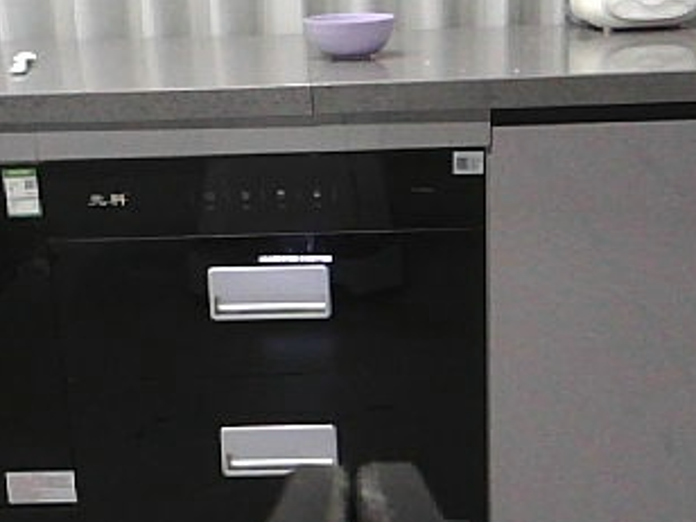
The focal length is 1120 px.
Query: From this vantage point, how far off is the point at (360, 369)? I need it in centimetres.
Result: 153.2 cm.
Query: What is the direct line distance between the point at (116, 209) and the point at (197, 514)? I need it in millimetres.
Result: 465 mm.
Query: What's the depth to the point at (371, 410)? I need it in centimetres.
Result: 155.1 cm.
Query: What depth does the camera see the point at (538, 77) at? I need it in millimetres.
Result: 1382 mm.
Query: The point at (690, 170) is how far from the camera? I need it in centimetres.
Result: 141.2 cm.
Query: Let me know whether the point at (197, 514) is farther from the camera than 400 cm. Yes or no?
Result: No.
